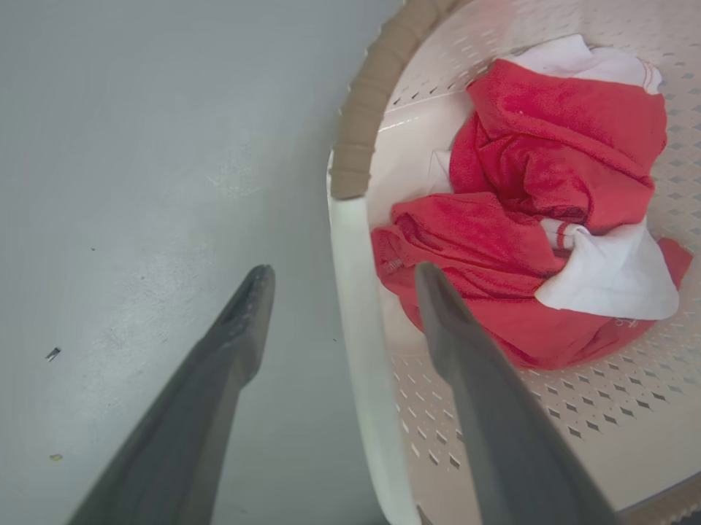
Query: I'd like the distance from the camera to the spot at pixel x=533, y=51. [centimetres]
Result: 20.2 cm
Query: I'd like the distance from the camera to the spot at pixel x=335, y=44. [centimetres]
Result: 23.8 cm
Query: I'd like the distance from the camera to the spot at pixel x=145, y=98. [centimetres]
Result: 22.7 cm
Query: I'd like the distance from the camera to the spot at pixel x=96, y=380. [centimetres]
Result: 24.2 cm
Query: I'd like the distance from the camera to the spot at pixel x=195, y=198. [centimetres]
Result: 23.7 cm
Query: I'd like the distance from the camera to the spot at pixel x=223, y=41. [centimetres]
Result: 22.8 cm
